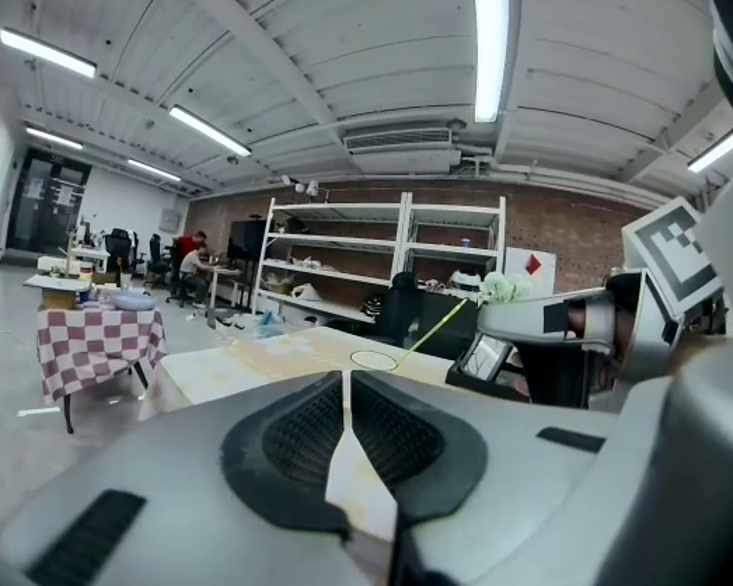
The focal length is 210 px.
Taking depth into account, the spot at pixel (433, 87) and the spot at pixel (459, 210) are 4.1 ft apart.
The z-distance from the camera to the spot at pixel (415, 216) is 7.9 ft.
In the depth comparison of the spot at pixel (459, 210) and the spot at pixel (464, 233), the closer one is the spot at pixel (459, 210).
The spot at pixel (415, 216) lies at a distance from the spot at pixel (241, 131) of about 9.1 ft.
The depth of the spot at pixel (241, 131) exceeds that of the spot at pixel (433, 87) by 2.6 ft.
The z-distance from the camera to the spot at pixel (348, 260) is 9.9 ft.
